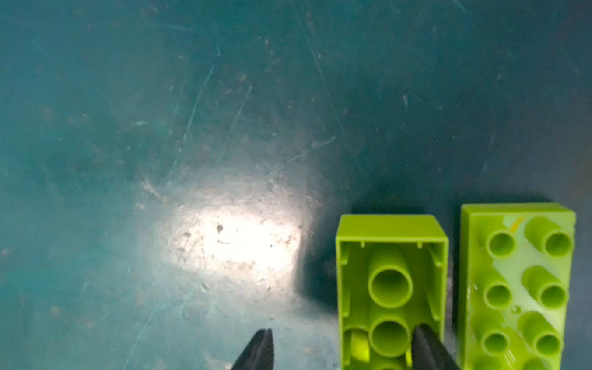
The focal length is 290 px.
Tell me the distance from the camera to the surface at 70,7. [metres]
0.116
Am I right that the surface at 316,228 is closer to the camera than the surface at 153,264, or not?
Yes
How far from the camera would you say the surface at 499,260 is, in metres?
0.088
Looking at this photo, what's the depth of the surface at 559,278, in metres?
0.084
Compute the norm of the vector from the surface at 70,7 to the surface at 559,278. [metres]
0.189
Is the surface at 365,99 nearer than 0.22 metres to the camera or not?
Yes
Tell me the distance between the surface at 365,99 and the surface at 398,84. [metres]
0.012
